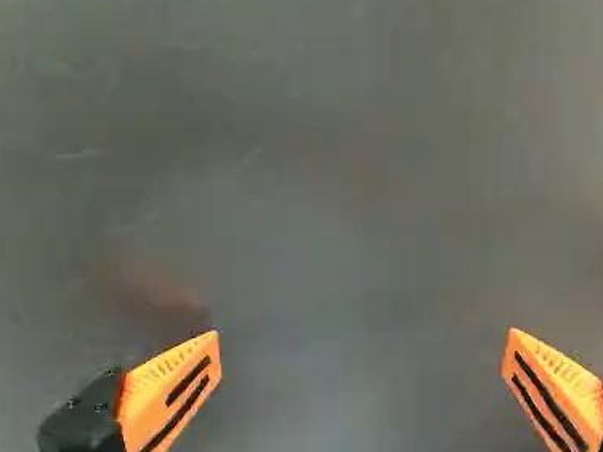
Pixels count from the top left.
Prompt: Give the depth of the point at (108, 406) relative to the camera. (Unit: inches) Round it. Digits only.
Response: 5

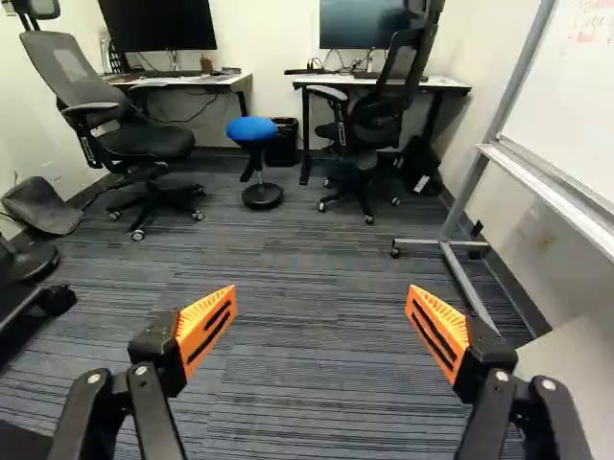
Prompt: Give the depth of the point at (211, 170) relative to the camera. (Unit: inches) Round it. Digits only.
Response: 89

